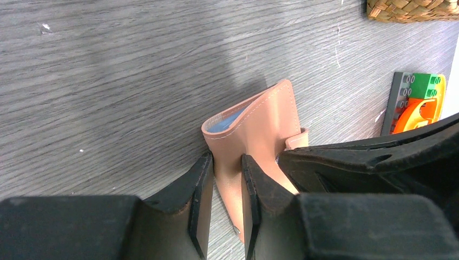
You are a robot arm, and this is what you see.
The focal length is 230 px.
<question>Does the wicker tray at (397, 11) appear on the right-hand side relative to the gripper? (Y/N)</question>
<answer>Y</answer>
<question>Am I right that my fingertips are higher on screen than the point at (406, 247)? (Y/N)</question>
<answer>Y</answer>
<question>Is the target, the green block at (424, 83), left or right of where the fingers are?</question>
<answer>right</answer>
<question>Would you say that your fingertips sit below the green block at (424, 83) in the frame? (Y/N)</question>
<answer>Y</answer>
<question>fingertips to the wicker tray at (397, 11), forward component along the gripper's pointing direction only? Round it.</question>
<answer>5 inches</answer>
